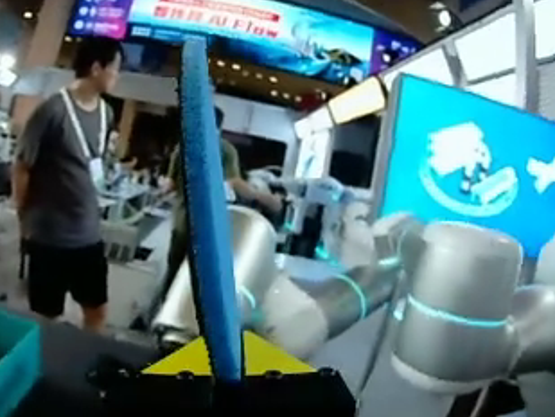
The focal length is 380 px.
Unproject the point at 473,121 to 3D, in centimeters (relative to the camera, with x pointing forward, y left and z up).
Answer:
(146.0, -85.5, 35.9)

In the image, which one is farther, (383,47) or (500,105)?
(383,47)

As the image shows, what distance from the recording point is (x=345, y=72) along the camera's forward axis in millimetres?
6491

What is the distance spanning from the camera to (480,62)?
3.175 m

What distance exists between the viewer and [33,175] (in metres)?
1.336

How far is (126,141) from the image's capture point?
20.295ft

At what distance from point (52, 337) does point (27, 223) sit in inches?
27.87

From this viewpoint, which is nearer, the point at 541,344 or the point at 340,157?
the point at 541,344

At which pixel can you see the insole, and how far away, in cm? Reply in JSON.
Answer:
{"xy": [211, 216], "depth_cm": 8.5}

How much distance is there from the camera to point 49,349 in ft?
2.724

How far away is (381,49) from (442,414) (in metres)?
6.205

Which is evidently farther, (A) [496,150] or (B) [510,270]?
(A) [496,150]

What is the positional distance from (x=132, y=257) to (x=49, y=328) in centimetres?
176.0

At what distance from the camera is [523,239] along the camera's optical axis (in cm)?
149.5

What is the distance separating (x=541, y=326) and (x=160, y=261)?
2809 mm

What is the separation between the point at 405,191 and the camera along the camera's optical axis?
1498 millimetres

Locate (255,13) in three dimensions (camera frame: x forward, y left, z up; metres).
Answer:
(6.163, 0.320, 3.473)

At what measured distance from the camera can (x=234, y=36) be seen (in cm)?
627.4
